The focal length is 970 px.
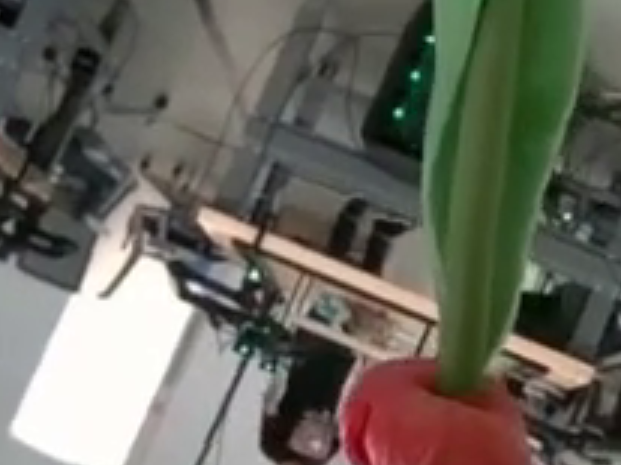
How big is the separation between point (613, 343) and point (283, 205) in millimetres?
1140

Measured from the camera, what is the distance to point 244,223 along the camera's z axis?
9.443ft

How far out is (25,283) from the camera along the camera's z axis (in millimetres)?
4056

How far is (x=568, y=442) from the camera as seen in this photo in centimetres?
301.1

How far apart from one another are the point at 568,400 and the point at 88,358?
2.033 metres

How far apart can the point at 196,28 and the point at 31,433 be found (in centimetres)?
176.5

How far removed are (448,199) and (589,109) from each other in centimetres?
308.8

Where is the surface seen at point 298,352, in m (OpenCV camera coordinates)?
(-0.037, 0.422, 3.372)

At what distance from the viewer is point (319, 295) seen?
3.059 m

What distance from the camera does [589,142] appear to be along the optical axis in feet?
10.064

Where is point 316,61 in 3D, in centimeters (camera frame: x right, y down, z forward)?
(2.6, -54.6, 321.4)

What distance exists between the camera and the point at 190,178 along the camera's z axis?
4903 millimetres

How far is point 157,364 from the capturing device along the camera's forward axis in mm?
4085

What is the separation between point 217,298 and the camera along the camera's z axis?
340.4cm

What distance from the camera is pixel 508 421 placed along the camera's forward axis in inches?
3.41

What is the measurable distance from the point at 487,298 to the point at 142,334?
4.087 meters

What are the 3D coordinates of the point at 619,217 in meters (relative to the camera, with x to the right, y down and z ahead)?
(0.965, -0.044, 2.990)
